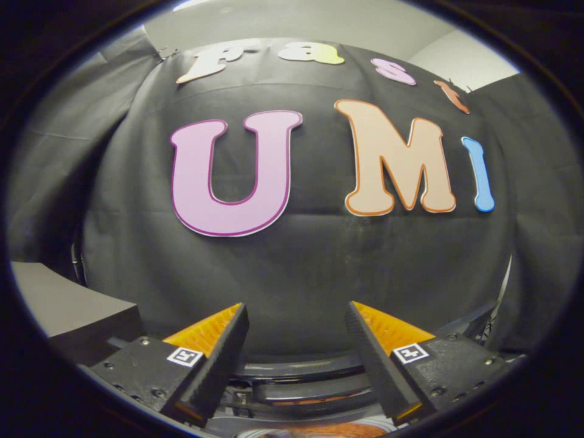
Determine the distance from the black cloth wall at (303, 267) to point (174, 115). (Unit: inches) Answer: 21.3 in
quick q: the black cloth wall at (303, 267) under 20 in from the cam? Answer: yes
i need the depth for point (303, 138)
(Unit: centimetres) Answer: 40.3 cm
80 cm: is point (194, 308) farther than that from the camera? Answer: no
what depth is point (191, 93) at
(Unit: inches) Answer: 15.6 in
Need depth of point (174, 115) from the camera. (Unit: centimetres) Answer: 39.0 cm
